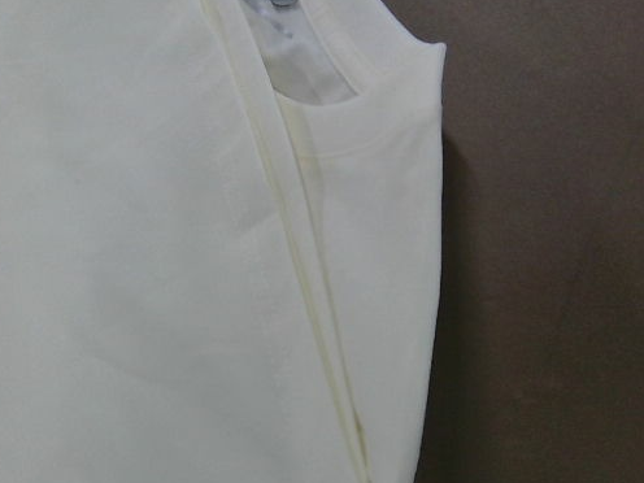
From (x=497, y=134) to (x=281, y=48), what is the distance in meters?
0.100

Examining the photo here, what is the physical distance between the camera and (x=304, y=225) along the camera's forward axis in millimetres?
246

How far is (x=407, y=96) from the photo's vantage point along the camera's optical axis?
23.5cm

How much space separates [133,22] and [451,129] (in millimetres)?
163

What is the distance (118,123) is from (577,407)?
0.230 m

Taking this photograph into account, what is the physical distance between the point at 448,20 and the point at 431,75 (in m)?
0.024

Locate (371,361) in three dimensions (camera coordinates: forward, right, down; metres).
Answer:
(0.212, 0.018, 0.042)

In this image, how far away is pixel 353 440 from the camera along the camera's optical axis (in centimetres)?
19.4

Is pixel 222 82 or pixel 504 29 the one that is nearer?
pixel 504 29

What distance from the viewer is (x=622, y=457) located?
0.198m

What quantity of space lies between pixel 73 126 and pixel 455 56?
0.606ft

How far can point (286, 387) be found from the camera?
0.236 metres

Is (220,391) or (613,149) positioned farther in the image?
(220,391)

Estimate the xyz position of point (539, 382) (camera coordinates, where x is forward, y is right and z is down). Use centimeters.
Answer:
(21.0, 7.7, 5.0)

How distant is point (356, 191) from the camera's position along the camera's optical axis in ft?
0.785

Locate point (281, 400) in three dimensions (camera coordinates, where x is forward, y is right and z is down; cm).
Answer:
(23.7, -1.6, 6.3)

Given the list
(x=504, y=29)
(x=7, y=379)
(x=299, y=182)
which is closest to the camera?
(x=504, y=29)

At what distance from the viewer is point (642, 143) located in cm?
20.6

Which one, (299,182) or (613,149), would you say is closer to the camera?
(613,149)

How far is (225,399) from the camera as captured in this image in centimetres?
24.9

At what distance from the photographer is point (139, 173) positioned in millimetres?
278

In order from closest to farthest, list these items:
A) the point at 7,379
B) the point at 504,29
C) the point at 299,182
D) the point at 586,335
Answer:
1. the point at 586,335
2. the point at 504,29
3. the point at 299,182
4. the point at 7,379
